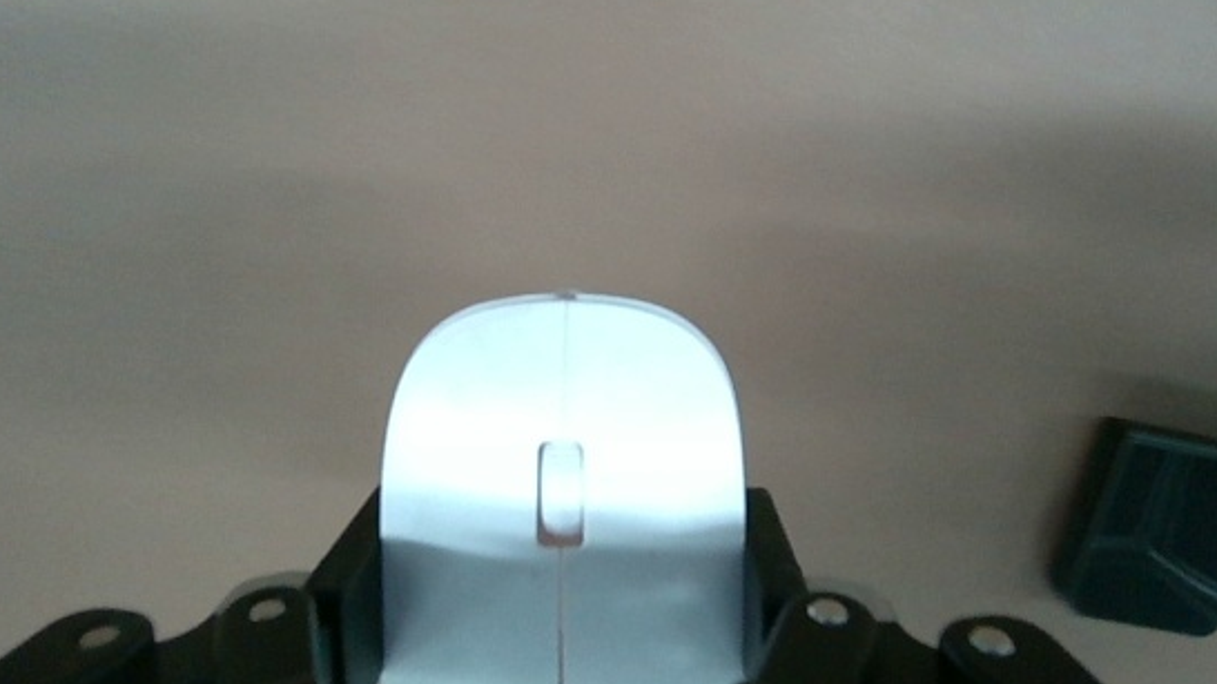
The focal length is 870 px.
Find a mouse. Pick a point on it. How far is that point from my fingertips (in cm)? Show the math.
Where the fingertips would meet: pixel (570, 556), depth ≈ 16.4 cm
Mouse: pixel (565, 477), depth ≈ 13.1 cm
Forward = object depth - fingertip depth = 13.1 - 16.4 = -3.3 cm
Right of the fingertips ≈ 0.1 cm
Down from the fingertips ≈ -2.5 cm
Distance = √(forward² + right² + down²) = √((-3.3)² + 0.1² + (-2.5)²) = 4.1 cm
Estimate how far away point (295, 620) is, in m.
0.11
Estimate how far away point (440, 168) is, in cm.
31.6
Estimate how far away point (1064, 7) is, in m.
0.31
